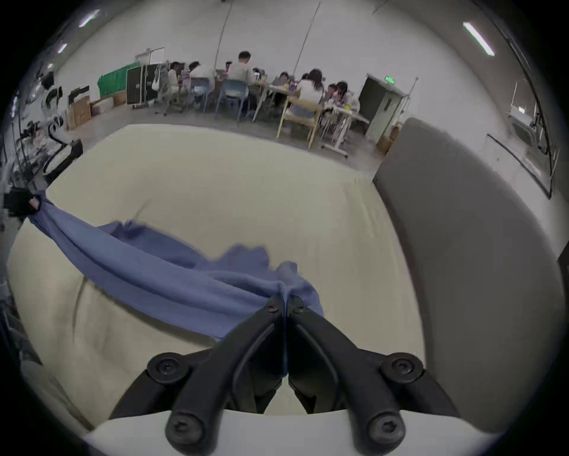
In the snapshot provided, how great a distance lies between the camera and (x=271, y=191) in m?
0.605

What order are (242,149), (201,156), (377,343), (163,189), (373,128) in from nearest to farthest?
(377,343) → (163,189) → (201,156) → (242,149) → (373,128)

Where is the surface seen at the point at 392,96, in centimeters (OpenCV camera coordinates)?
(375.0, -458.6, 385.9)

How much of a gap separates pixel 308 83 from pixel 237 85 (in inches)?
44.03

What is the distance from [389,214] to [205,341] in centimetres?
88.8

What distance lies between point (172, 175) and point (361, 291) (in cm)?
75.5

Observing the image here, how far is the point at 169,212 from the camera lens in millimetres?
427

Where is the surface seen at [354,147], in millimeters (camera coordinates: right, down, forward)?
(1696, -1962, 3555)

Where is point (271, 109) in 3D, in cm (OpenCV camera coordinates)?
(-30.8, -287.8, 342.1)

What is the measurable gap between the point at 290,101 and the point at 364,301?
2.614m

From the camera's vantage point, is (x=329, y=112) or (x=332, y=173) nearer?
(x=332, y=173)

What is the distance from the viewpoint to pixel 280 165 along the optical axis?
2.490 ft

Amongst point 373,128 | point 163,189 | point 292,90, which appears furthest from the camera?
point 373,128

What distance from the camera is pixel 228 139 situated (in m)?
0.842

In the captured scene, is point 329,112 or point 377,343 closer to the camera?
point 377,343

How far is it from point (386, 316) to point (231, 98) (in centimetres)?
324.8

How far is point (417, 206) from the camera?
560 mm

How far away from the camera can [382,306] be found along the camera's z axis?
400 mm

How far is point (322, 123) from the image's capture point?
3.212 meters

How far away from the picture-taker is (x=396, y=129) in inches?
158.63

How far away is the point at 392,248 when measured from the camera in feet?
1.893

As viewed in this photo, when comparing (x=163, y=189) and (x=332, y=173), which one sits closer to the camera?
(x=163, y=189)

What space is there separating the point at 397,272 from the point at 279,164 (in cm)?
67.7
